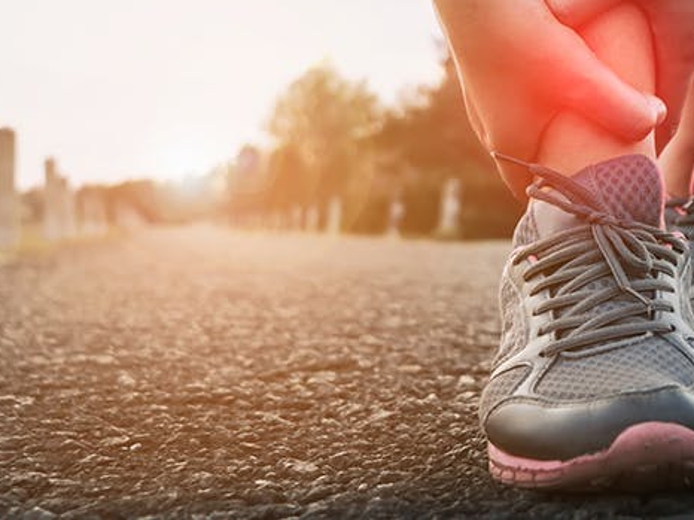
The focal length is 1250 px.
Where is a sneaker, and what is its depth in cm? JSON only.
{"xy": [602, 346], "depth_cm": 52.1}
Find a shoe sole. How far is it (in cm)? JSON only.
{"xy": [632, 464], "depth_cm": 47.5}
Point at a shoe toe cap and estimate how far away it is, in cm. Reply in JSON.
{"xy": [603, 420], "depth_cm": 48.8}
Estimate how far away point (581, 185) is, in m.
0.55
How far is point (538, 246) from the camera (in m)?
0.55
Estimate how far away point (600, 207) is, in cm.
54.3
